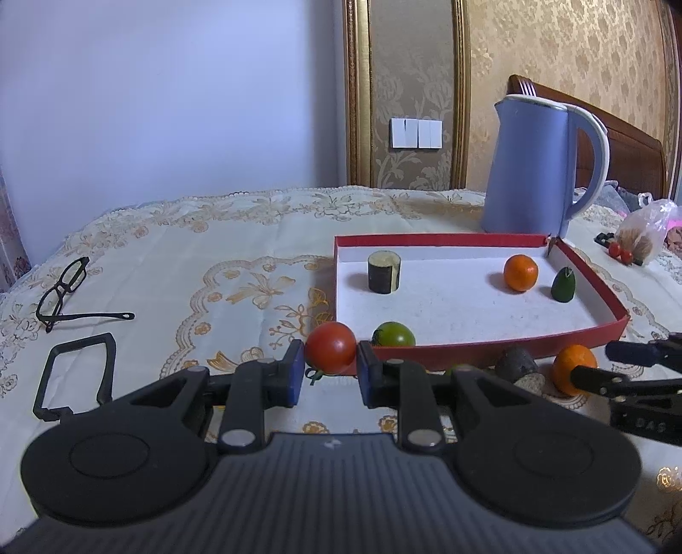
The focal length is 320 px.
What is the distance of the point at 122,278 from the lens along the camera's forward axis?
0.378 metres

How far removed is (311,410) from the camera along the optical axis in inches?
8.44

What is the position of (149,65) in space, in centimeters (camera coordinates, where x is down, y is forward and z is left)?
(-59.9, 67.7, 53.5)

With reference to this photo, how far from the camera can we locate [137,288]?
0.354 meters

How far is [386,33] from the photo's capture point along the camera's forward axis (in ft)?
2.336

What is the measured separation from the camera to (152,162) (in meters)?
0.818

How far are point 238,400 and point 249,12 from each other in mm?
1005

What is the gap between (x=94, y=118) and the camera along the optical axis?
69.3 cm

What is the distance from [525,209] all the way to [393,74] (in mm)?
608

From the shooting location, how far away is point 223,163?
2.889ft

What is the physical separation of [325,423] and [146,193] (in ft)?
3.062

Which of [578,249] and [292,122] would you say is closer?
[578,249]

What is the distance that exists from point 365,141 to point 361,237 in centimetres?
56.2

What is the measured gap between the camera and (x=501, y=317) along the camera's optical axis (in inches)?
11.53

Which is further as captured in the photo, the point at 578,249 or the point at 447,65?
the point at 447,65

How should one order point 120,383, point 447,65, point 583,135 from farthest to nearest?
point 583,135
point 447,65
point 120,383

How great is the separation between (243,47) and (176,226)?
0.596 meters

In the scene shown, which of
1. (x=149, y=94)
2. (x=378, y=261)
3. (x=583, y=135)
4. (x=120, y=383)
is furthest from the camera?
(x=583, y=135)

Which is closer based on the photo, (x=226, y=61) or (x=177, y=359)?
(x=177, y=359)

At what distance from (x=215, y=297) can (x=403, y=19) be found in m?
0.906

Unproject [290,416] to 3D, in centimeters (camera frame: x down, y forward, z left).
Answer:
(10.5, 21.0, 3.0)

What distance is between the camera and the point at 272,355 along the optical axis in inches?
10.26

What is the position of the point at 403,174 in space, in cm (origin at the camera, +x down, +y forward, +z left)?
(-29.0, 93.1, -21.8)
